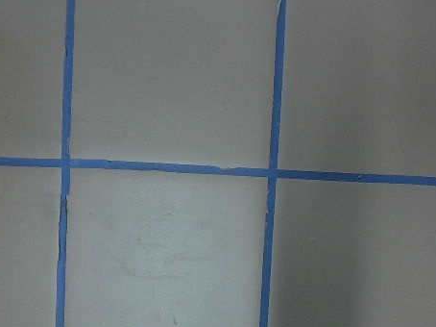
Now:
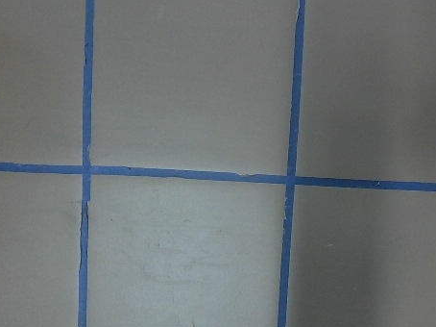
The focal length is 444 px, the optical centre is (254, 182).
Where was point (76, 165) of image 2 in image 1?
[55, 159]
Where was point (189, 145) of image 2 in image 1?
[171, 138]
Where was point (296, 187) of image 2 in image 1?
[278, 180]
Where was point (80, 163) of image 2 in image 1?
[59, 157]
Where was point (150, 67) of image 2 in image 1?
[131, 60]
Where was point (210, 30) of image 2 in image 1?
[192, 23]
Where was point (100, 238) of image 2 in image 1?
[79, 233]
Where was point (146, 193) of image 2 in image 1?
[127, 187]
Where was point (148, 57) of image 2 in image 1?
[129, 49]
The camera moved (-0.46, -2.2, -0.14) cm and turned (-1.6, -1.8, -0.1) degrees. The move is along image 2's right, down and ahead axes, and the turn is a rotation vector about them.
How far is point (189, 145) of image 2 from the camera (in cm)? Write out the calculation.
In image 1: (171, 138)
Lens distortion: small
With the camera's turn undone = (171, 138) rotated by (1.6, 1.8, 0.1) degrees = (185, 126)
Parallax in y = 126 - 145 = -19 px
Pixels from centre = 126 - 182 = -56 px
Depth = (focal length * move down - pixels from centre * move ahead) / parallax = (444 * (-2.2) - (-56) * (-0.14)) / (-19) = (-976.8 - 7.84) / (-19) = -984.64 / (-19) = 51.8 cm
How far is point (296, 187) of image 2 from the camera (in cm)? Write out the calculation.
In image 1: (278, 180)
Lens distortion: small
With the camera's turn undone = (278, 180) rotated by (1.6, 1.8, 0.1) degrees = (292, 168)
Parallax in y = 168 - 187 = -19 px
Pixels from centre = 168 - 182 = -14 px
Depth = (focal length * move down - pixels from centre * move ahead) / parallax = (444 * (-2.2) - (-14) * (-0.14)) / (-19) = (-976.8 - 1.96) / (-19) = -978.76 / (-19) = 51.5 cm
